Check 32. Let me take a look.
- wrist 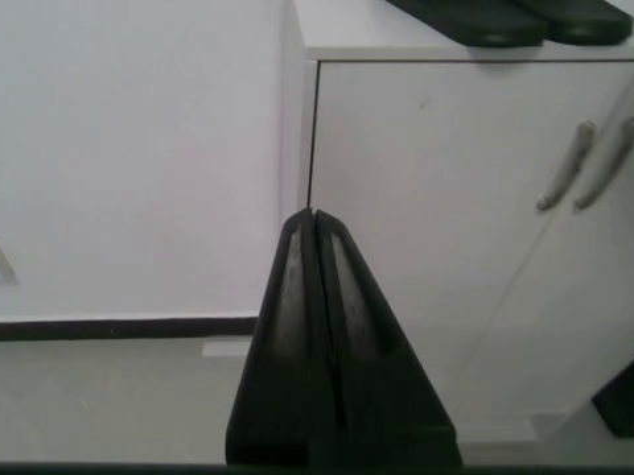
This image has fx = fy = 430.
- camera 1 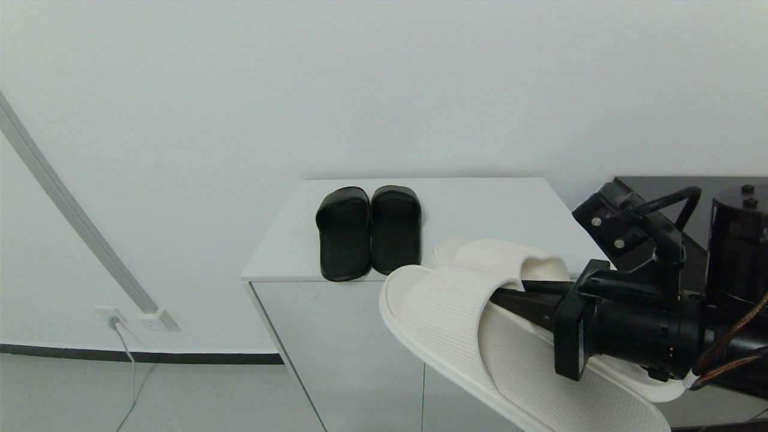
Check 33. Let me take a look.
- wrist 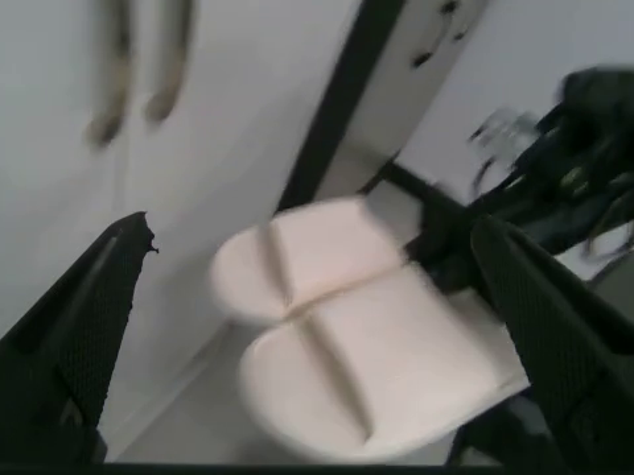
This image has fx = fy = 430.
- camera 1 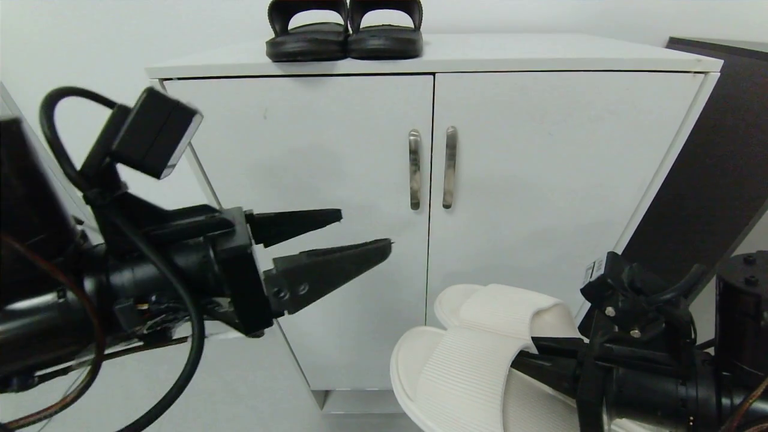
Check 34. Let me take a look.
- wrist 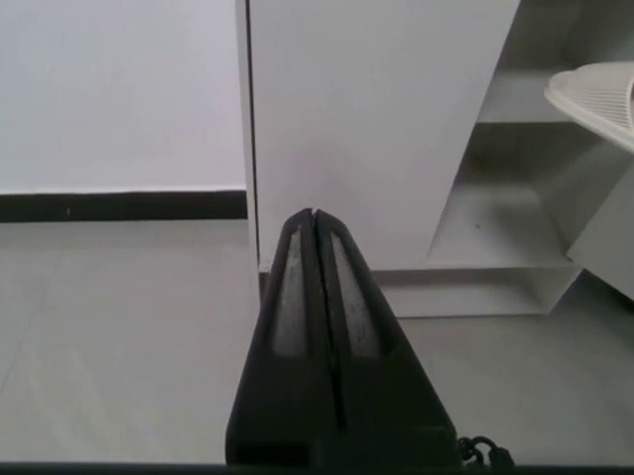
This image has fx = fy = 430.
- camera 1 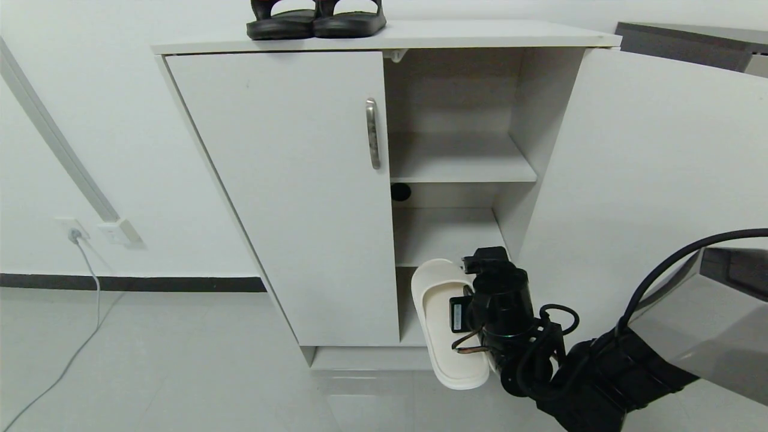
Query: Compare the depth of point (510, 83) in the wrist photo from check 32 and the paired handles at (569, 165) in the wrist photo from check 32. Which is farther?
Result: It's the paired handles at (569, 165) in the wrist photo from check 32.
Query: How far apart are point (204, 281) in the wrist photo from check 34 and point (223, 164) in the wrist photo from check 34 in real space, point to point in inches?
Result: About 9.5 inches apart.
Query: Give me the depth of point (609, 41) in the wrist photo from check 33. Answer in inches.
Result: It's about 44.8 inches away.
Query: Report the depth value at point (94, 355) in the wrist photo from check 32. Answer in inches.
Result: It's 38.0 inches away.
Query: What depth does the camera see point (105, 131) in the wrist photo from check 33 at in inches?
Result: The depth is 9.7 inches.
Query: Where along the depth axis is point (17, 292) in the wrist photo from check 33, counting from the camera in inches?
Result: Its depth is about 9.2 inches.
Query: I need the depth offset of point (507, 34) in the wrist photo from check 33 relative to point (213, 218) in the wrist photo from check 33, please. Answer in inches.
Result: By about 30.2 inches.
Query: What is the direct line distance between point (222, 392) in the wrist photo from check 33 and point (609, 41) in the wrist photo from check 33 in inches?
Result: Close to 49.5 inches.
